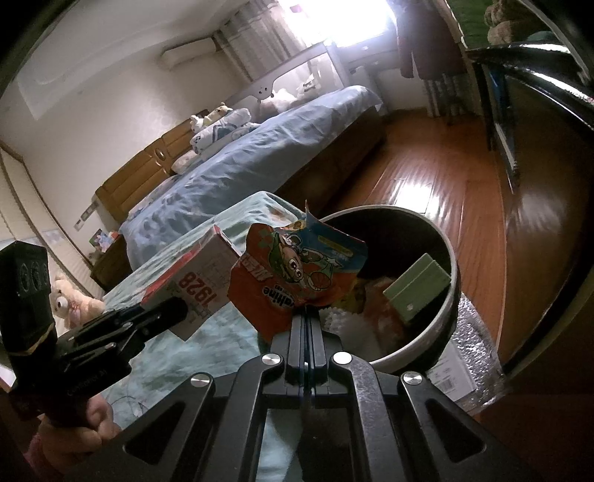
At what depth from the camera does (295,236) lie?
12.0 cm

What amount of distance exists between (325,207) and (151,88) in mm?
2737

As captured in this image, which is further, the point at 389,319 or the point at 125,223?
the point at 125,223

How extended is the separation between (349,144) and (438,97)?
4.100 feet

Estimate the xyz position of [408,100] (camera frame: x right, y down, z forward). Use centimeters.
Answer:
(109.1, -156.8, 174.9)

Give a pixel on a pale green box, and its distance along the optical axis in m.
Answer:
(417, 291), 0.155 m

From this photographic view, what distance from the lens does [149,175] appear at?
6.624 ft

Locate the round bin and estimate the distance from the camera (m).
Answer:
(451,293), 0.142 m

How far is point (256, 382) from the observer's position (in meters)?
0.065

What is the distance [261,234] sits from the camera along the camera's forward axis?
11.5cm

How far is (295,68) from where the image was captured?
152.4cm

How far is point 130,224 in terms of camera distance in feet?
4.355

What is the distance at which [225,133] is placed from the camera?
160.6 centimetres

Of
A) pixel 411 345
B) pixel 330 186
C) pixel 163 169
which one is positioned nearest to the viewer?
pixel 411 345

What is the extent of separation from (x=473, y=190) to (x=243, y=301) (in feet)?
3.682

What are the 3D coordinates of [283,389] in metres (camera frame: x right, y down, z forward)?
(-0.006, 0.044, 0.066)

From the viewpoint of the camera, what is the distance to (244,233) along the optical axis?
324mm

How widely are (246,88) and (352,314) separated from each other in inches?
99.27

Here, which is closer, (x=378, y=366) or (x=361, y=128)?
(x=378, y=366)
